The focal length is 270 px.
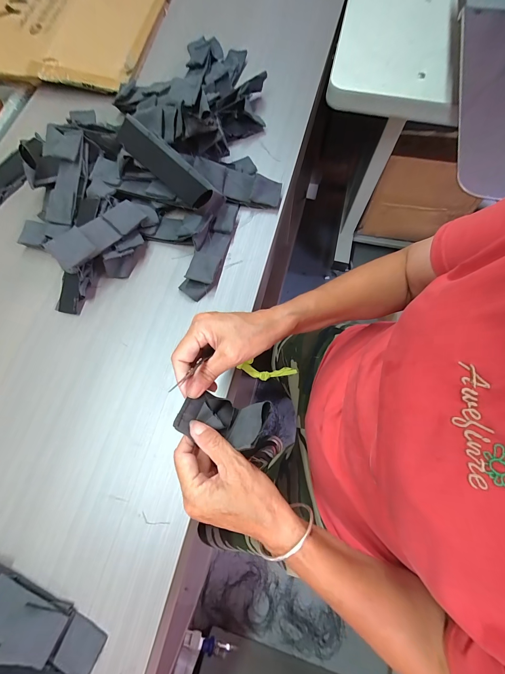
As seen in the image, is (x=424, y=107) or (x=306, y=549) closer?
(x=306, y=549)

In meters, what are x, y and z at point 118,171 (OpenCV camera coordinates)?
(-0.224, -0.275, 0.453)

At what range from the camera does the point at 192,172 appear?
0.43 metres

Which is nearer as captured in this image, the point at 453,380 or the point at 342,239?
the point at 453,380

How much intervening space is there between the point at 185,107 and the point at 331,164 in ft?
3.31

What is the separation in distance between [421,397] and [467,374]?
3.8 cm

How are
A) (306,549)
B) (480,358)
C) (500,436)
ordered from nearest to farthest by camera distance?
(500,436)
(480,358)
(306,549)

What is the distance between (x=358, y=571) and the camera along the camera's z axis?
0.24m

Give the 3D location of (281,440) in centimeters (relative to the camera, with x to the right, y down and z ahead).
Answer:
(11.1, 39.9, 104.8)

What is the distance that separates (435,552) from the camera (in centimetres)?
18.6

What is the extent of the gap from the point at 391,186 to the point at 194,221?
32.47 inches

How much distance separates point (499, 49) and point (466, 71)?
54 millimetres

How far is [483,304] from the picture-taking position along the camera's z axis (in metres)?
0.21

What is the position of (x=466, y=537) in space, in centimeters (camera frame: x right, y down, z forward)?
(13.7, 12.8, 17.3)

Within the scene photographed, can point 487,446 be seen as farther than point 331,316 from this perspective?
No

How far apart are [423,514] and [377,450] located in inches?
2.60

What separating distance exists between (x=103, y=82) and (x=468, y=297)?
2.463 ft

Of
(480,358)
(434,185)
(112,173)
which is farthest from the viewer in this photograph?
(434,185)

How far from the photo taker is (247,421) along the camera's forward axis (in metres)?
0.25

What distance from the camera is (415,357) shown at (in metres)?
0.24

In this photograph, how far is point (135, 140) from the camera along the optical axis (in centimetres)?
42.8

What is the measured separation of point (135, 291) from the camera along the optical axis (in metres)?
0.44

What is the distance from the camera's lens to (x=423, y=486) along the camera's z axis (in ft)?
0.67
